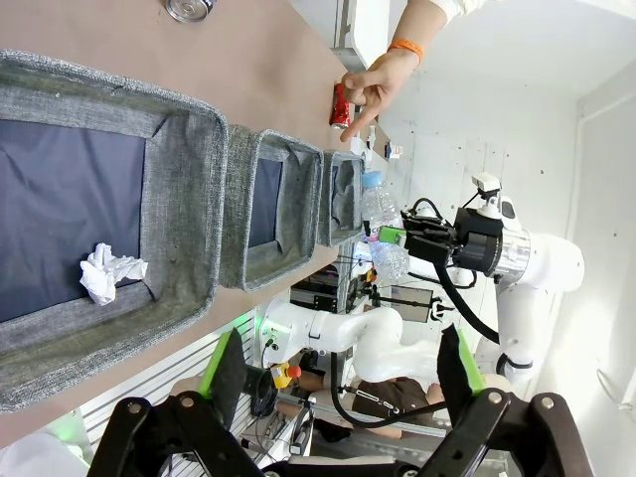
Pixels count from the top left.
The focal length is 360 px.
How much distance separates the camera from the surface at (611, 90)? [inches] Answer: Close to 80.9 inches.
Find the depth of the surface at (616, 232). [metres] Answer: 2.037 metres from the camera.
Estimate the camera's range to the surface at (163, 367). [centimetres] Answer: 62.8 centimetres, roughly.
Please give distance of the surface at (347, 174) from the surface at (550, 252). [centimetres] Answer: Close to 63.7 centimetres.
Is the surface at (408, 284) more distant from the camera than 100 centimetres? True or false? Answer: true
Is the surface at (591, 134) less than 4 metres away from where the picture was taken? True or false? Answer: true
